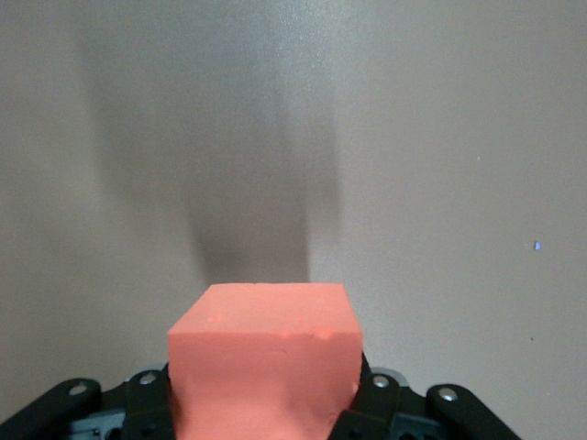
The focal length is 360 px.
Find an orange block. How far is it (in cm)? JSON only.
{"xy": [266, 355], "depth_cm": 11.0}
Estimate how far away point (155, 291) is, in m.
0.23
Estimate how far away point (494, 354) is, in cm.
24.5
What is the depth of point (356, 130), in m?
0.22
